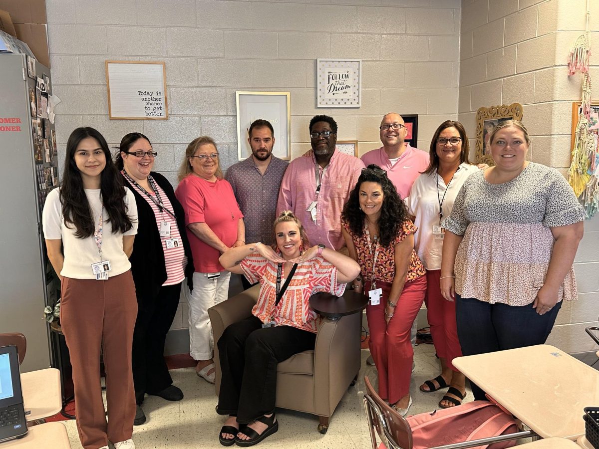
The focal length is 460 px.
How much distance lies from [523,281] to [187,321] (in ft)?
8.15

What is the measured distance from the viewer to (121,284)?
2.20 m

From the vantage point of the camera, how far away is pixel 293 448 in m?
2.40

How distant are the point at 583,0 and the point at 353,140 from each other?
67.5 inches

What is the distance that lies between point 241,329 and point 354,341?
72cm

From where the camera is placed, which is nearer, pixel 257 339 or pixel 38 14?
pixel 257 339

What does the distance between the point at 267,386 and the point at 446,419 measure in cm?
104

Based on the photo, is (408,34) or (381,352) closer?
(381,352)

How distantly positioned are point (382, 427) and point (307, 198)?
1.80 metres

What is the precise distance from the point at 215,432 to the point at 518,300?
174 cm

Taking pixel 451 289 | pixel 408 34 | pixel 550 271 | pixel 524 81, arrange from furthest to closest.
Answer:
pixel 408 34
pixel 524 81
pixel 451 289
pixel 550 271

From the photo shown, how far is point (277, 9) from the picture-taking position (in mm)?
3439

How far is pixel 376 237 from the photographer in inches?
106

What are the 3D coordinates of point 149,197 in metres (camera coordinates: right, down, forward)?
(-0.87, -0.16, 2.67)

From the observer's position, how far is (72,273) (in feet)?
6.82

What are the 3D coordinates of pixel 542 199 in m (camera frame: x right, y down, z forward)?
(1.09, -0.11, 2.07)

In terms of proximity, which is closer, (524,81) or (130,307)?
(130,307)

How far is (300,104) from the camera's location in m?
3.57

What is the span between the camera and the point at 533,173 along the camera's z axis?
6.90ft

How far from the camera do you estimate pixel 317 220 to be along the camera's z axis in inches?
120

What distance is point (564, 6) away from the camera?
2.77 meters

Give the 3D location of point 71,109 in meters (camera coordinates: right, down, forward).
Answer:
(-1.60, -0.81, 3.24)

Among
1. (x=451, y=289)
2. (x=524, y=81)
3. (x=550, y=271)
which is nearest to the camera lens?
(x=550, y=271)
